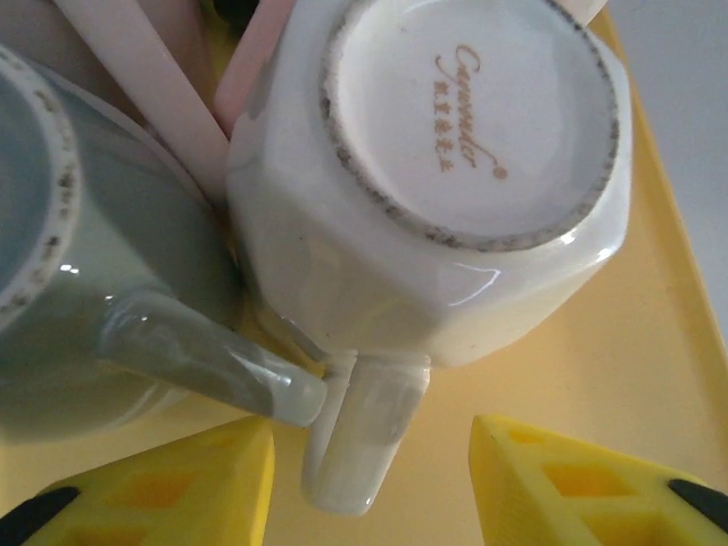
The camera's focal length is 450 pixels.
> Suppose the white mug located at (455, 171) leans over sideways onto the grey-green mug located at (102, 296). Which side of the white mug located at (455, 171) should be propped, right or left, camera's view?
Left.
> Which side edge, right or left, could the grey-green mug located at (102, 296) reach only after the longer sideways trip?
Right.
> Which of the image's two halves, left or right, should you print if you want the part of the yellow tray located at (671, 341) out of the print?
Left.
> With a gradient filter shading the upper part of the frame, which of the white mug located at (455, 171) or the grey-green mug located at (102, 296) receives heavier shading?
The white mug.
